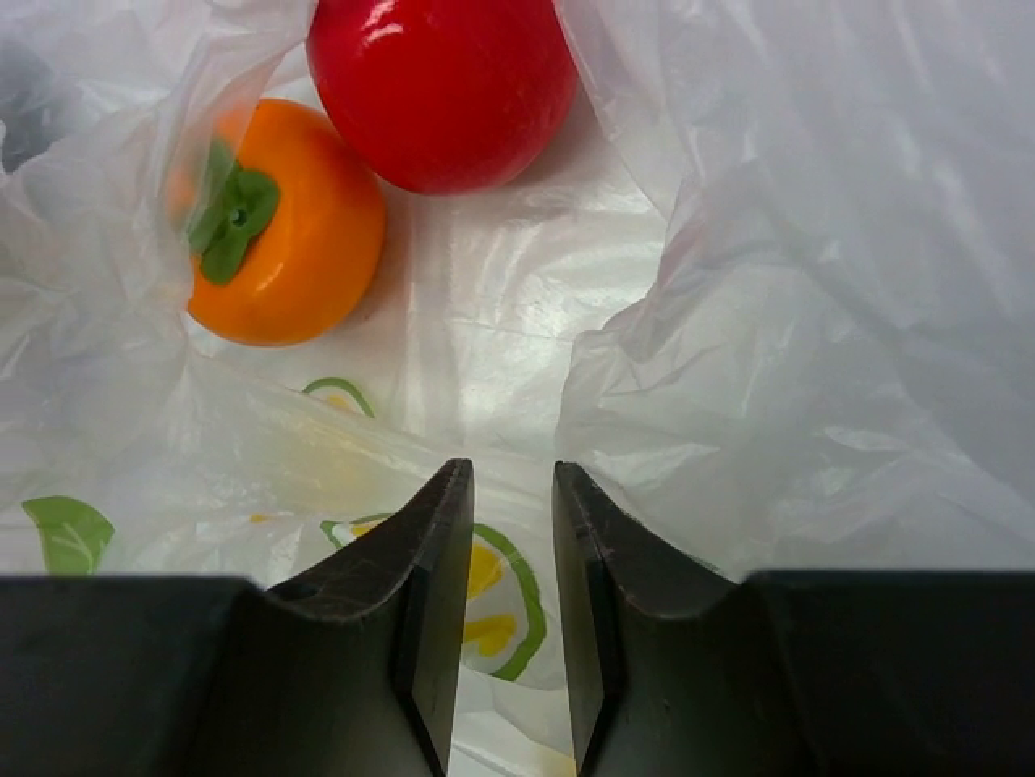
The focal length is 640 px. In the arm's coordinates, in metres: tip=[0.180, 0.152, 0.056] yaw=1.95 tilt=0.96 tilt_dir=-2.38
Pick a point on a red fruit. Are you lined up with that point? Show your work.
Red fruit: at (440, 81)
Going straight down, the gripper lands at: (610, 450)
Offset right in the image ≈ -0.023 m
Offset up in the image ≈ 0.101 m
Image right, in the arm's axes = (cos(yaw), sin(yaw)) = (cos(1.95), sin(1.95)) = (-0.370, 0.929)
Image up, in the arm's axes = (-sin(yaw), cos(yaw)) = (-0.929, -0.370)
Move = offset right × image right + offset up × image up = -0.023 × (-0.370, 0.929) + 0.101 × (-0.929, -0.370) = (-0.085, -0.059) m
Goal = tip + move = (0.180, 0.152) + (-0.085, -0.059) = (0.095, 0.093) m
Distance to move = √((-0.085)² + (-0.059)²) = 0.103 m
Lined up (within 0.02 m)? 0.103 ≥ 0.02, so no
